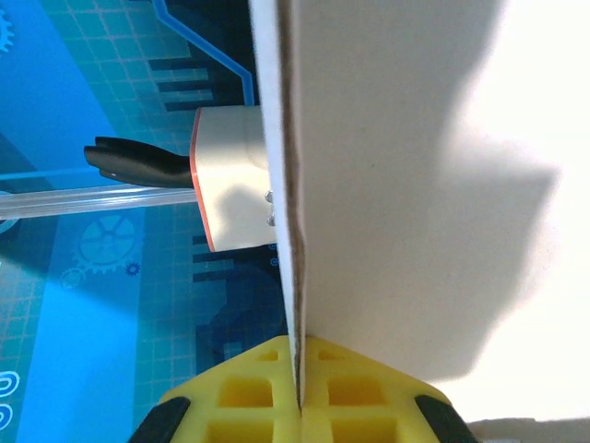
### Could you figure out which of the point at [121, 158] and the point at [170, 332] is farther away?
The point at [170, 332].

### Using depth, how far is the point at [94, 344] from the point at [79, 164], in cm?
Roughly 36 centimeters.

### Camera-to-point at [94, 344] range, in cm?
Roughly 67 centimeters.

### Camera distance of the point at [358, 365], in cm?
Roughly 8 centimeters.

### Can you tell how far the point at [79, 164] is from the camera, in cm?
Roughly 73 centimeters.

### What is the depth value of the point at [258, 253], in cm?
Roughly 77 centimeters.

